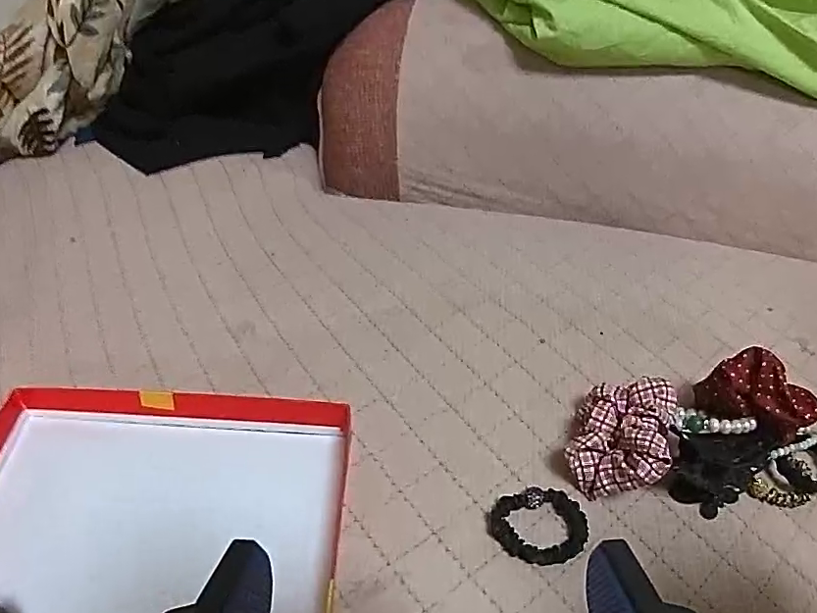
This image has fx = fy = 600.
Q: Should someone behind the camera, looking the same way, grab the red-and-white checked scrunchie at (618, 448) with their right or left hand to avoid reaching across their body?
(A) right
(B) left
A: (A)
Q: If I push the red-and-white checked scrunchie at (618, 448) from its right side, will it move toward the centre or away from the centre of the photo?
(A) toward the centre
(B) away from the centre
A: (A)
